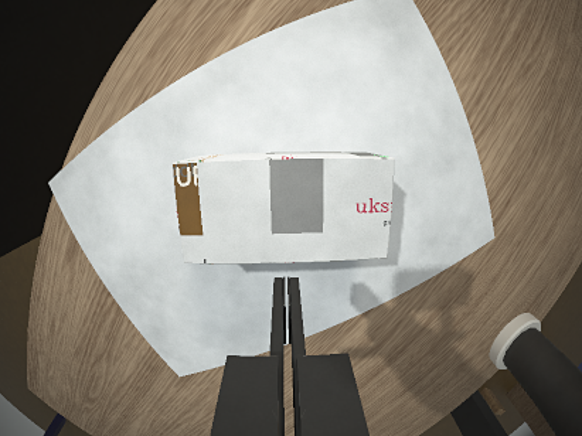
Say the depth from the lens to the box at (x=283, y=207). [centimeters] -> 15.9 centimeters
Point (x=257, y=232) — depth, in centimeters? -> 16.2 centimeters
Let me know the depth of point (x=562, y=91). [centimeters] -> 19.6 centimeters
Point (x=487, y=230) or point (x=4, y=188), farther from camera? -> point (x=4, y=188)
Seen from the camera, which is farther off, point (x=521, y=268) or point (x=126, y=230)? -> point (x=521, y=268)
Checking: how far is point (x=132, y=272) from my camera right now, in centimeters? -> 23.3 centimeters
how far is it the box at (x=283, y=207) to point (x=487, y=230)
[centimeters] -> 22.0 centimeters
